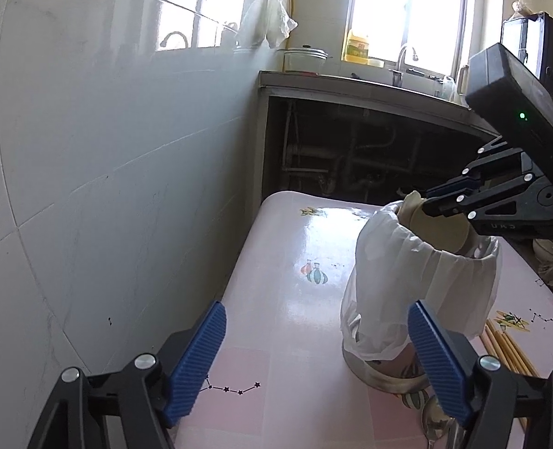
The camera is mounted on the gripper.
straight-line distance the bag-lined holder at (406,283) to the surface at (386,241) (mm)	35
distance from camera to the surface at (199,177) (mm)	753
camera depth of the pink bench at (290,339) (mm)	296
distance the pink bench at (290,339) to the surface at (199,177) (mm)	569
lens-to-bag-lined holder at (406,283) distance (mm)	178
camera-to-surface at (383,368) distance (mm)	239
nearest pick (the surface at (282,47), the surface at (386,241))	surface at (386,241)
